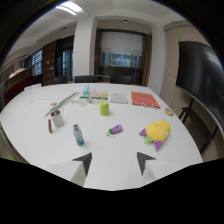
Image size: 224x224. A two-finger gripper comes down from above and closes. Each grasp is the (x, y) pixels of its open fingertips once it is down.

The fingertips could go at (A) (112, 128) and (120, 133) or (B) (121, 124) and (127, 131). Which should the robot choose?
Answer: A

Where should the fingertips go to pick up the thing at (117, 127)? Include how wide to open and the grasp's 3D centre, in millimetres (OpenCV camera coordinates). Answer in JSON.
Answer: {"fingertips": [[111, 127], [116, 136]], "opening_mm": 75, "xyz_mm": [11, 109, 493]}

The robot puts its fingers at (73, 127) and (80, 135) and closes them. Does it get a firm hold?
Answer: Yes

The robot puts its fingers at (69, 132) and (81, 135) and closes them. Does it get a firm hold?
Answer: No

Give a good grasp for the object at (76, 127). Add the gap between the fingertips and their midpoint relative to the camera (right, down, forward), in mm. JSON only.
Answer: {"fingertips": [[71, 129], [83, 131]], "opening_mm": 62, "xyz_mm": [-155, 80, 366]}

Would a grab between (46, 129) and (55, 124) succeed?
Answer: No

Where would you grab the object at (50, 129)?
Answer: [[47, 126], [52, 120]]

